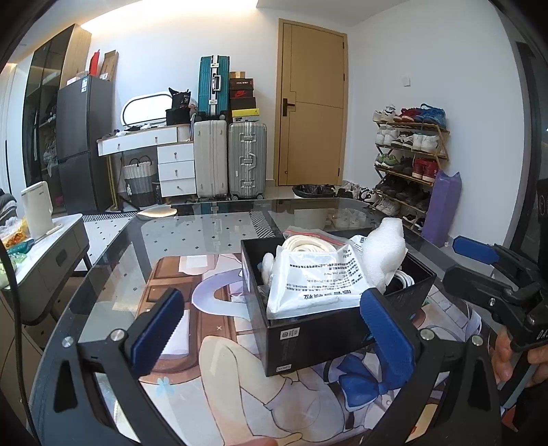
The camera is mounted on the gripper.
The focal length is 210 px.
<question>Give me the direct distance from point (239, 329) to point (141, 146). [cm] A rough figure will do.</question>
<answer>Around 192 cm.</answer>
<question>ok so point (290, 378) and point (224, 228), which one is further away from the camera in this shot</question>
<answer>Point (224, 228).</answer>
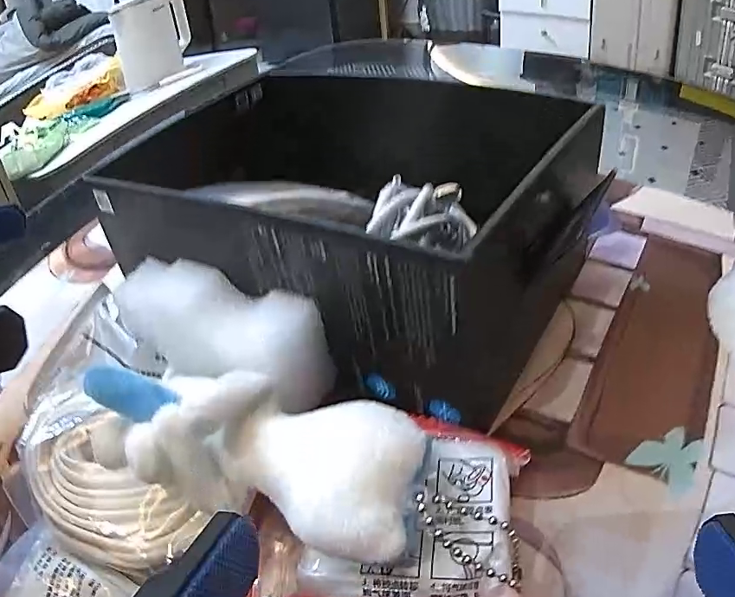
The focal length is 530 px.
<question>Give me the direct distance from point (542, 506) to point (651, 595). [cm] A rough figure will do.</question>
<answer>Around 4 cm.</answer>
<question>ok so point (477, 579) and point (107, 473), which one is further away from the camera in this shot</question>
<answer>Point (107, 473).</answer>
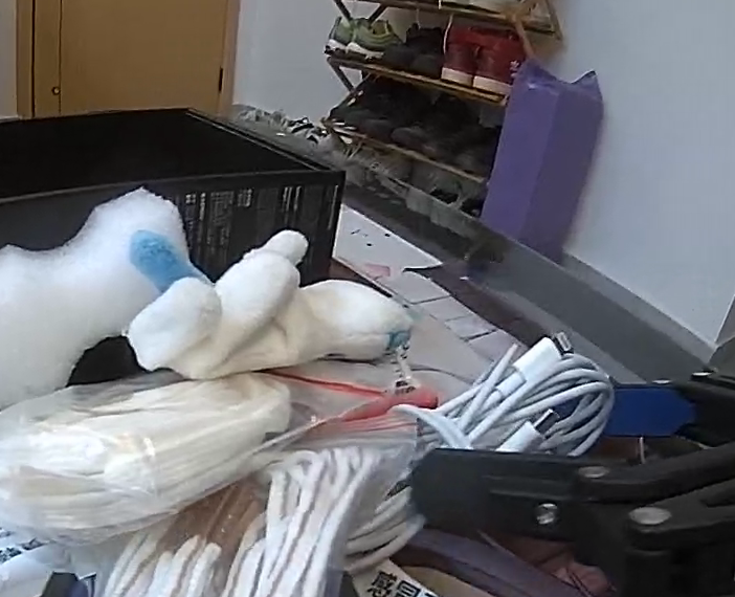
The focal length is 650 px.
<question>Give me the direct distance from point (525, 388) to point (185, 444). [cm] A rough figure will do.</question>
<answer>Around 10 cm.</answer>
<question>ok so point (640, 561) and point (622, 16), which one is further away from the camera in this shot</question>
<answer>Point (622, 16).</answer>
